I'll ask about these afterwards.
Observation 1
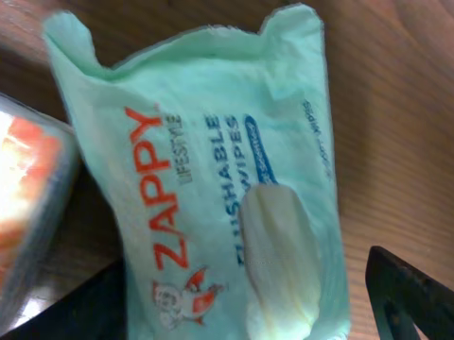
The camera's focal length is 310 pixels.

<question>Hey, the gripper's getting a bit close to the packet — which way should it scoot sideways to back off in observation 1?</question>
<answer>Right.</answer>
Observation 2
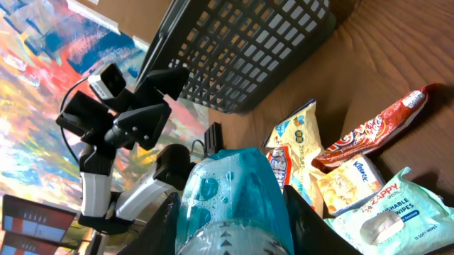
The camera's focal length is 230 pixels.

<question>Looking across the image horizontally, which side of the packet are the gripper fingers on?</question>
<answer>Left.</answer>
